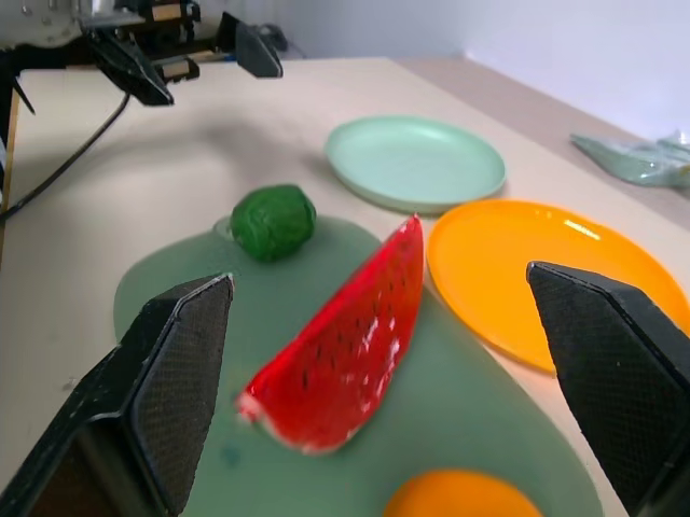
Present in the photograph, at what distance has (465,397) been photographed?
0.850ft

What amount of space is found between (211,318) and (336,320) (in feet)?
0.415

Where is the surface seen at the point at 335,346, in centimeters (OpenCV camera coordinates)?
(-0.2, 4.3, 20.8)

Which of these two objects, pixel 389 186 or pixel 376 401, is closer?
pixel 376 401

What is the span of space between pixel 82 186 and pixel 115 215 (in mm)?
62

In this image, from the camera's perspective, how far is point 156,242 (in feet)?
1.130

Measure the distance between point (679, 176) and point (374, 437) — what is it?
0.501 metres

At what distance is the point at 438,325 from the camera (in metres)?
0.300

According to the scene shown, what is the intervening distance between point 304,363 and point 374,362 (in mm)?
60

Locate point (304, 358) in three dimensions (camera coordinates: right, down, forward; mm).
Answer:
(-15, 45, 189)

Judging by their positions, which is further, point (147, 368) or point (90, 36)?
point (90, 36)

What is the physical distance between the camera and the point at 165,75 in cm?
30.7

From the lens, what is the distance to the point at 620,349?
6.9cm

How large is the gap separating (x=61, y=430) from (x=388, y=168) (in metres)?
0.440

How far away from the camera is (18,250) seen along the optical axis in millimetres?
326

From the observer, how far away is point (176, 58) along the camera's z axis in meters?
0.303

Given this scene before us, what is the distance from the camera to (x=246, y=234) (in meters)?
0.307

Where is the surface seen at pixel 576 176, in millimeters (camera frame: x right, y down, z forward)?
(281, -97, 501)

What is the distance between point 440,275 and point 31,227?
335 mm

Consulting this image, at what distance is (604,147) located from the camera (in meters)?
0.541

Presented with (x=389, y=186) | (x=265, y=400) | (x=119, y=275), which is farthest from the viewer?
(x=389, y=186)

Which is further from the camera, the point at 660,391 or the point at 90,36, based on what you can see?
the point at 90,36

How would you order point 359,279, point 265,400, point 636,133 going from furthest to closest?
point 636,133
point 359,279
point 265,400
